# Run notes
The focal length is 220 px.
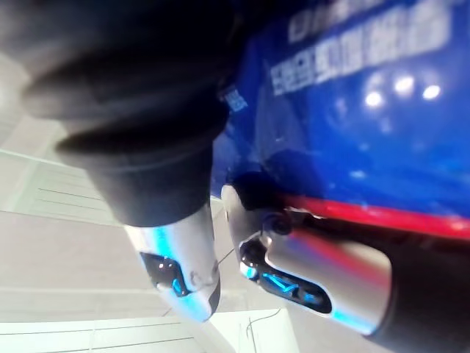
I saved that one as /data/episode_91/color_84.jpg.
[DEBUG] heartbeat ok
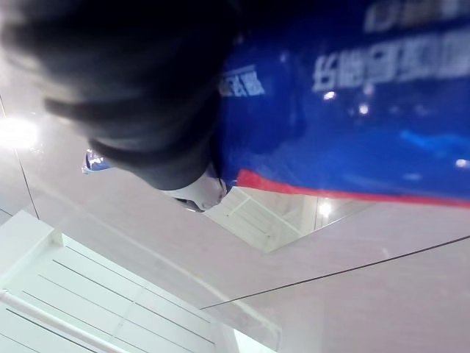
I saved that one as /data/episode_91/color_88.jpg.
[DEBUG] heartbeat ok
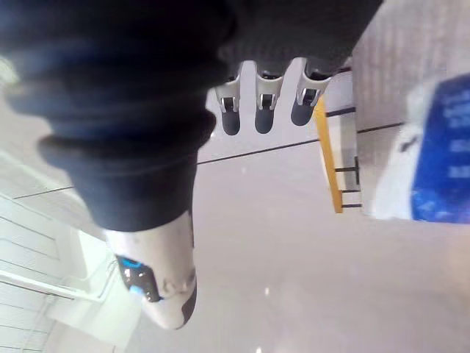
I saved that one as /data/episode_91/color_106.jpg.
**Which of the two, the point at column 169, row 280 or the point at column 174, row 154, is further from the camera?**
Given the point at column 169, row 280 and the point at column 174, row 154, the farther one from the lens is the point at column 169, row 280.

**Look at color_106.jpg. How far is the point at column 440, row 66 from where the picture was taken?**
The picture puts the point at column 440, row 66 at a depth of 19.3 centimetres.

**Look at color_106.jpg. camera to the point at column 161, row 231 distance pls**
Seen from the camera, the point at column 161, row 231 lies at a depth of 9.8 centimetres.

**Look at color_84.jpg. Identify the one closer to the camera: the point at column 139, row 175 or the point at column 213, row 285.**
Comparing how far the point at column 139, row 175 and the point at column 213, row 285 are from the camera, the nearer is the point at column 139, row 175.

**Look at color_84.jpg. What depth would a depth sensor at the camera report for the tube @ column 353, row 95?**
The depth of the tube @ column 353, row 95 is 7.0 centimetres.

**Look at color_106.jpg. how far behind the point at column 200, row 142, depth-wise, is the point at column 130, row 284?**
The range offset of the point at column 130, row 284 beyond the point at column 200, row 142 is 4.2 centimetres.

